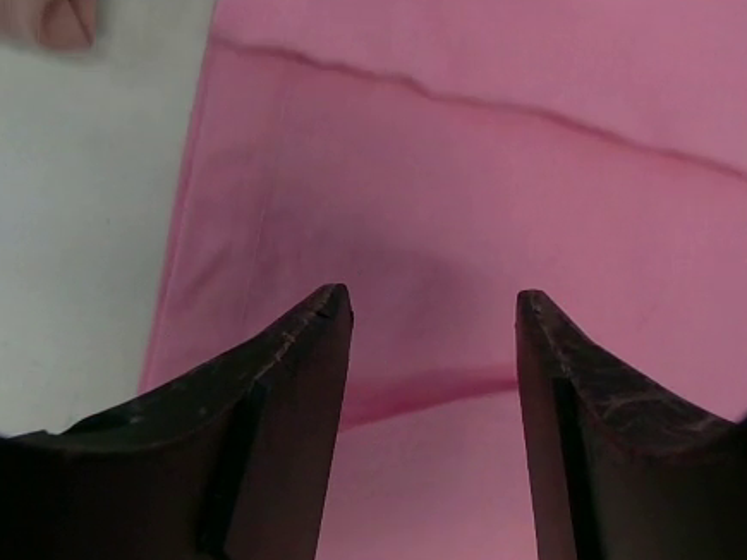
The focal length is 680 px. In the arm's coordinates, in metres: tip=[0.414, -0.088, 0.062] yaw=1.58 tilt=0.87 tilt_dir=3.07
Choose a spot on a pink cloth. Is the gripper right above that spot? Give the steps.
Pink cloth: at (667, 67)
Going straight down, the gripper lands at: (423, 283)
Offset right in the image ≈ 0.069 m
Offset up in the image ≈ 0.061 m
Image right, in the arm's axes = (cos(yaw), sin(yaw)) = (cos(1.58), sin(1.58)) = (-0.009, 1.000)
Image up, in the arm's axes = (-sin(yaw), cos(yaw)) = (-1.000, -0.009)
Move = offset right × image right + offset up × image up = 0.069 × (-0.009, 1.000) + 0.061 × (-1.000, -0.009) = (-0.062, 0.068) m
Goal = tip + move = (0.414, -0.088) + (-0.062, 0.068) = (0.352, -0.020) m
Length of the move = √((-0.062)² + 0.068²) = 0.092 m
Lined up (within 0.02 m)? 0.092 ≥ 0.02, so no
